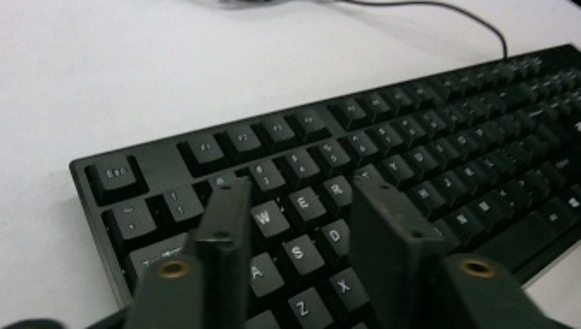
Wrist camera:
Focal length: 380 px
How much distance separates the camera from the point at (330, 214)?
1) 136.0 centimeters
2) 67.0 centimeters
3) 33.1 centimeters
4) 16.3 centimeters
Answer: 4)
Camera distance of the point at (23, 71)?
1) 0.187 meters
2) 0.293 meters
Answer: 1)
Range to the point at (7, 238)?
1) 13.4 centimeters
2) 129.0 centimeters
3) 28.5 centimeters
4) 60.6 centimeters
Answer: 1)
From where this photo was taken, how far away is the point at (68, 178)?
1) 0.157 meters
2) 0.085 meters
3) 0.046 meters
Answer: 1)
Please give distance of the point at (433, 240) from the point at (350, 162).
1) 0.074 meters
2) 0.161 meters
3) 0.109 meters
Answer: 3)
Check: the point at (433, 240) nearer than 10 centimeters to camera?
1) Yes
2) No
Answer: 1)
